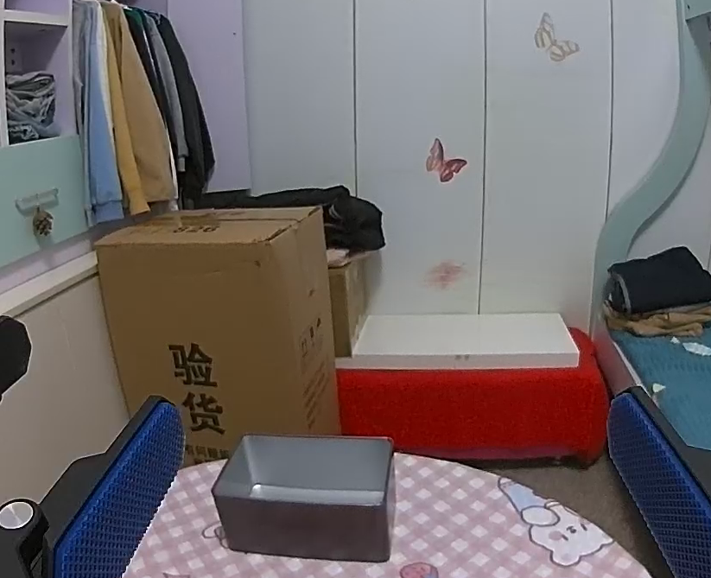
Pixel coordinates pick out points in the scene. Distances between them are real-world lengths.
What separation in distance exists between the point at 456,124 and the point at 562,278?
1.977 feet

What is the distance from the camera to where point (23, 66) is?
1.09m

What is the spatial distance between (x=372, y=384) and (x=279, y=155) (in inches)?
30.66

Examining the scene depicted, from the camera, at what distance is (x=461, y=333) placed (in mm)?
1593

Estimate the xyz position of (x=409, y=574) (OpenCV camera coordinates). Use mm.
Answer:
(40, 235, 392)

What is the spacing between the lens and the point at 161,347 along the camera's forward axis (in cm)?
111.5

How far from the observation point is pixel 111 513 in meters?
0.08

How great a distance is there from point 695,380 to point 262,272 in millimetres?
1031

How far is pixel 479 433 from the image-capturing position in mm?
1462

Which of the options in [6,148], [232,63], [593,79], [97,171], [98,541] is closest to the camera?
[98,541]

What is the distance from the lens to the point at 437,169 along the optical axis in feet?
5.27

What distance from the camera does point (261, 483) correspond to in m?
0.51

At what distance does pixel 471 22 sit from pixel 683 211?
908 mm

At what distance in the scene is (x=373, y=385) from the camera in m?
1.45

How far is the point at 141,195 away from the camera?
3.977ft

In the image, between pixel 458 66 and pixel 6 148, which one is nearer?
pixel 6 148

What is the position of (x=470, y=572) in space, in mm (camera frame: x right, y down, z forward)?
(90, 233, 386)

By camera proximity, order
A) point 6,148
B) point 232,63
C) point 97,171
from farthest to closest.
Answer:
point 232,63, point 97,171, point 6,148

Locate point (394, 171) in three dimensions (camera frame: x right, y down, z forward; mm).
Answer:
(119, -364, 1632)

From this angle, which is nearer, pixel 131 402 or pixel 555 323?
pixel 131 402

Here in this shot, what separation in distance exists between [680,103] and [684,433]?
1036mm

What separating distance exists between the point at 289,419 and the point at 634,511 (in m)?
0.98

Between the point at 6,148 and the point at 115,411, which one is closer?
the point at 6,148
